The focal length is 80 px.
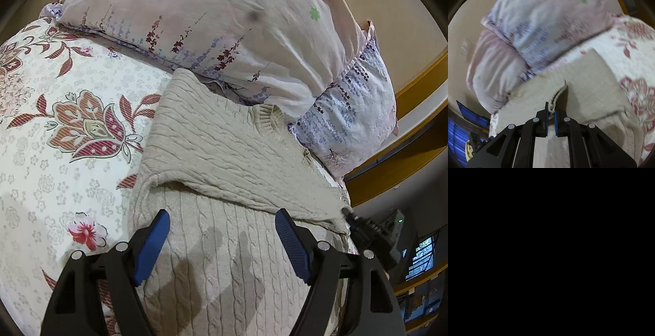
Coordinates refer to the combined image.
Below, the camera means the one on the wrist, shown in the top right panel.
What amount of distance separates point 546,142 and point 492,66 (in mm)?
325

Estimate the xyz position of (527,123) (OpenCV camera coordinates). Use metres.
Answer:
(-0.023, 0.039, 0.069)

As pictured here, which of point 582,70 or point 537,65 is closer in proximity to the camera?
point 582,70

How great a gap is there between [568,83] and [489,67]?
311 millimetres

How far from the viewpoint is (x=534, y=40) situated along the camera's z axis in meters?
0.22

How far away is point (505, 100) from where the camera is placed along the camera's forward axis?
365mm

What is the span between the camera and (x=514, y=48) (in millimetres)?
276

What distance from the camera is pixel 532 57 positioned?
10.42 inches

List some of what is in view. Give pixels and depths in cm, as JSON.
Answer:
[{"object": "sweater", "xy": [590, 80], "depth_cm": 13.5}]

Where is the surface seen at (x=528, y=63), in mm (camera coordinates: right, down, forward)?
(-91, -81, 296)

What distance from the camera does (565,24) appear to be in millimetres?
184

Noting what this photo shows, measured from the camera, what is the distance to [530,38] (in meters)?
0.22

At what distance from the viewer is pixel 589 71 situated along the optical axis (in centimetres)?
14.4

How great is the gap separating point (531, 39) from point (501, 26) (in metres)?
0.15

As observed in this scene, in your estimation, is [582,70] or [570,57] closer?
[582,70]

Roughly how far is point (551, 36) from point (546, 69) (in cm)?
12.1

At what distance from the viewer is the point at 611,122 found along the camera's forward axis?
0.09 metres

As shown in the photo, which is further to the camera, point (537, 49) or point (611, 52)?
point (537, 49)
